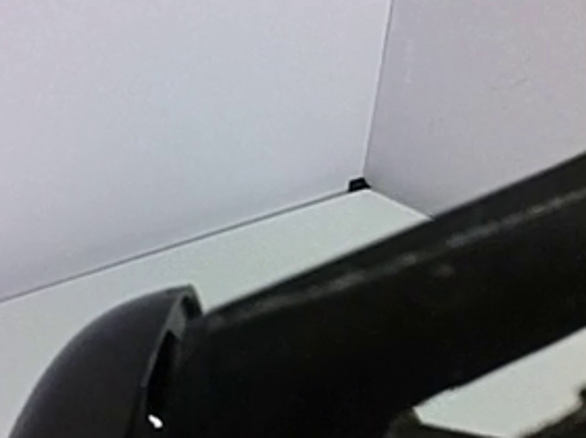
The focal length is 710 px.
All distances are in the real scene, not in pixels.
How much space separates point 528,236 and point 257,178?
2.831 ft

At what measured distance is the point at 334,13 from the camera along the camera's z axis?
0.89 m

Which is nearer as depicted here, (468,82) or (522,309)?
(522,309)

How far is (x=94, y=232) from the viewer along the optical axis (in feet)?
2.45

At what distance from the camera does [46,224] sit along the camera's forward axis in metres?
0.70

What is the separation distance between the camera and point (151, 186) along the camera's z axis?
78.1cm

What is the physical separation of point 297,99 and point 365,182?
22.2 cm

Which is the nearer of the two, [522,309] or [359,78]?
[522,309]

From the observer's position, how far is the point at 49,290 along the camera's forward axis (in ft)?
2.24

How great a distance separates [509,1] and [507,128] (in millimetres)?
166

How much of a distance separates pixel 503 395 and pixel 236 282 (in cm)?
29.7

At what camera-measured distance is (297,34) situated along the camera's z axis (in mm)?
858

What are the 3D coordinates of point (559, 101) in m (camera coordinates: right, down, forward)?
(0.329, -0.149, 0.830)

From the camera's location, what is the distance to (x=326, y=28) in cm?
89.1

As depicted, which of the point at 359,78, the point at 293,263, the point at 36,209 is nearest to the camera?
the point at 36,209

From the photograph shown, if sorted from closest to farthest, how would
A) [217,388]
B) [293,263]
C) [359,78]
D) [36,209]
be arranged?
[217,388] → [36,209] → [293,263] → [359,78]

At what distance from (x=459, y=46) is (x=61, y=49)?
52.0cm

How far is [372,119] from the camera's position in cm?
103.4

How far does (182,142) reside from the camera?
2.603 feet

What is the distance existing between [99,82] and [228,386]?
68.1 cm

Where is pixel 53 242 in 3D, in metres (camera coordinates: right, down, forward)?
(-0.250, 0.023, 0.711)

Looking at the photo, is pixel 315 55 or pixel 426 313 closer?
pixel 426 313

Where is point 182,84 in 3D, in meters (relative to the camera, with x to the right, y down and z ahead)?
(-0.121, -0.147, 0.759)
